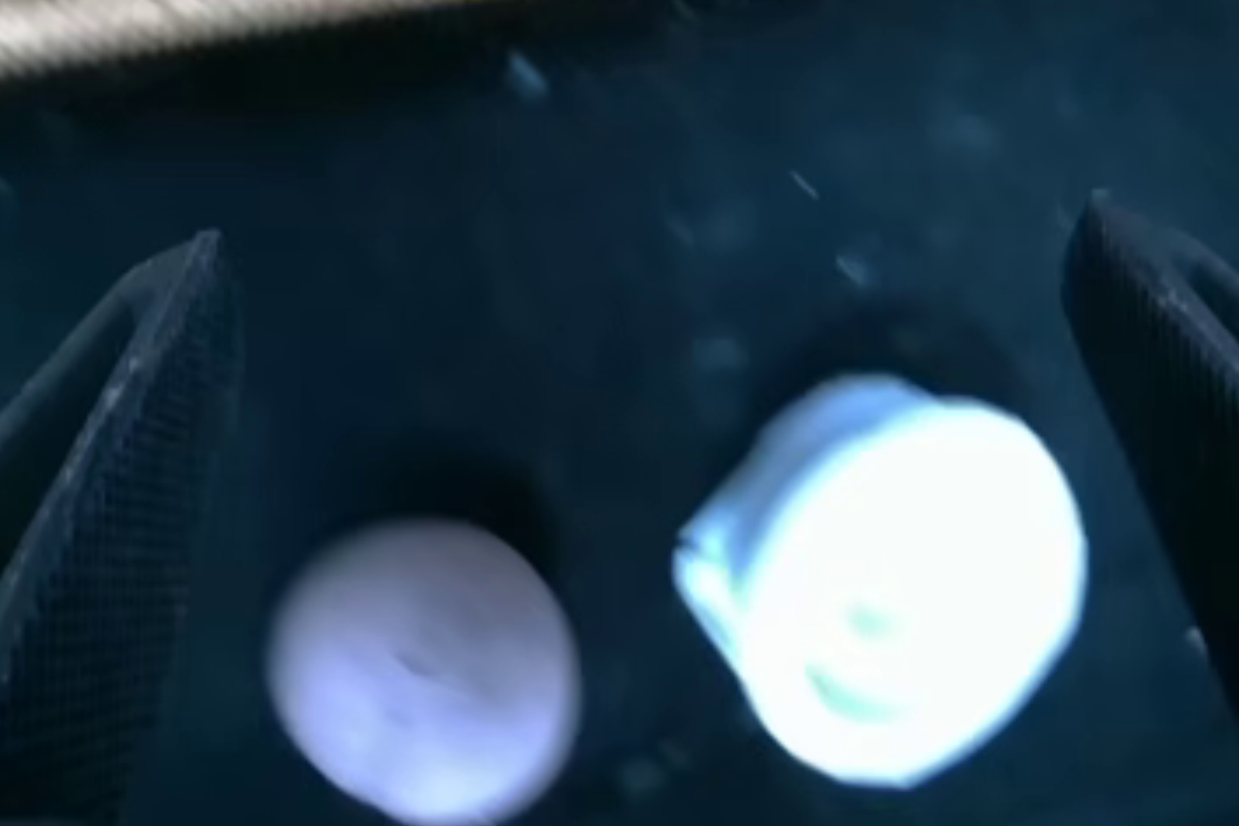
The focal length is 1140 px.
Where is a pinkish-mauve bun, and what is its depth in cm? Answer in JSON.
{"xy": [421, 635], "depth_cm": 24.3}
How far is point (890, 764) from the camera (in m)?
0.303
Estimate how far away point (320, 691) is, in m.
0.243
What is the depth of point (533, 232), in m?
0.273
